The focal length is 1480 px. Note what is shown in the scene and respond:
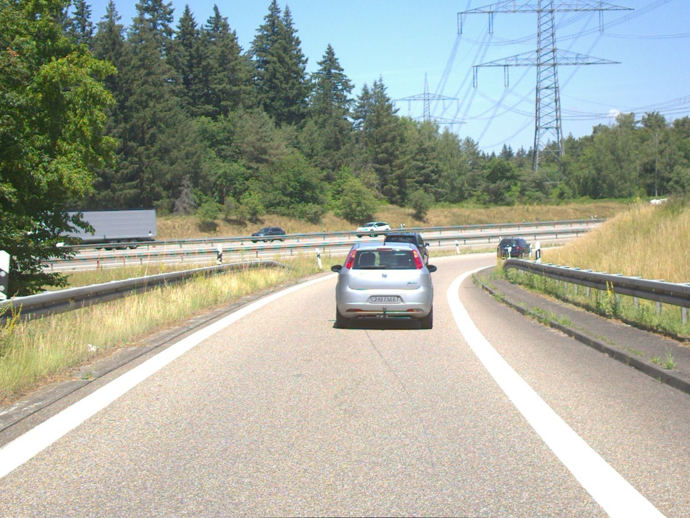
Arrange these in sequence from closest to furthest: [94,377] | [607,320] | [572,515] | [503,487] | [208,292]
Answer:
[572,515], [503,487], [94,377], [607,320], [208,292]

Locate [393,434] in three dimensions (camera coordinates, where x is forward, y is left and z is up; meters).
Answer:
(11.68, -0.39, -1.38)

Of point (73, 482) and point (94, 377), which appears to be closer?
point (73, 482)

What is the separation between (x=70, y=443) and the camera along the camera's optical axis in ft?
36.4

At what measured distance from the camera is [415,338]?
75.9 ft

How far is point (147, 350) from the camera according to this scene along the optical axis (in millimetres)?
19809

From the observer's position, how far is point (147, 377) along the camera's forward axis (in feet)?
53.5

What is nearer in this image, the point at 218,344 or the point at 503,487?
the point at 503,487

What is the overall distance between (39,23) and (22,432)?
17.8 m

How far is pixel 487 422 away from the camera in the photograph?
40.8 feet

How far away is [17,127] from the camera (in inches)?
1095

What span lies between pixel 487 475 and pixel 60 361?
23.4 feet

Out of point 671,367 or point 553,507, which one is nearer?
point 553,507

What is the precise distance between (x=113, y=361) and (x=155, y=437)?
279 inches

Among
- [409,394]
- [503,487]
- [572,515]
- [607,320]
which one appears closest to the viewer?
[572,515]

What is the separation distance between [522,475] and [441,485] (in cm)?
69

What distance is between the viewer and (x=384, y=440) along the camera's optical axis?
11373 mm

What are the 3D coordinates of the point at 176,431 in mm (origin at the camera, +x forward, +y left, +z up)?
(11813, 1344, -1367)

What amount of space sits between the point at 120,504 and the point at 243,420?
4081 millimetres

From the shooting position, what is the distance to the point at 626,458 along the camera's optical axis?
34.7 ft

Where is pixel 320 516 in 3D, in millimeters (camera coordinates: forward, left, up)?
(8270, 138, -1429)

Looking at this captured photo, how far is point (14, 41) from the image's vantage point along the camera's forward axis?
26013 millimetres

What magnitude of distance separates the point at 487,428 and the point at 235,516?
14.1ft
